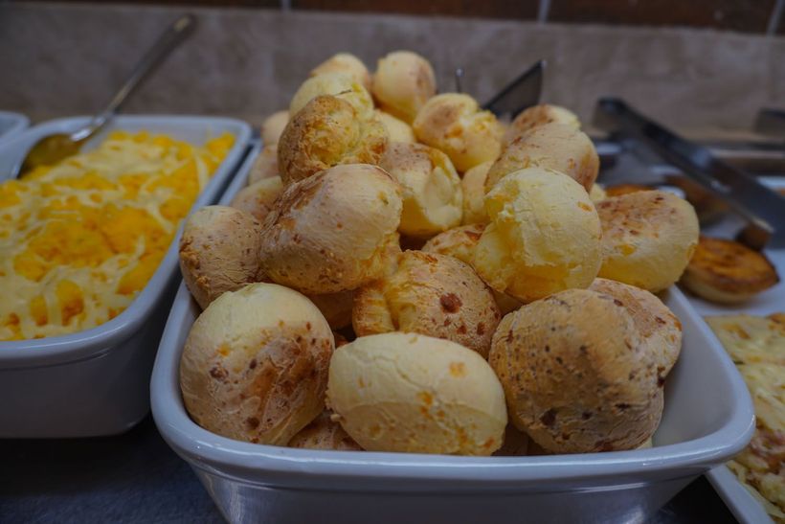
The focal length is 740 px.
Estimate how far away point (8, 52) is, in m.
0.574
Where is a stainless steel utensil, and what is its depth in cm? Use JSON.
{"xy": [79, 137], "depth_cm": 47.3}
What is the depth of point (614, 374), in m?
0.227
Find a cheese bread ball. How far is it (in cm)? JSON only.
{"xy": [415, 396], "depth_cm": 22.7}
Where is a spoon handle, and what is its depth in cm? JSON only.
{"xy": [141, 72], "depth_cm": 55.2}
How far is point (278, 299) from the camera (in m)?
0.250
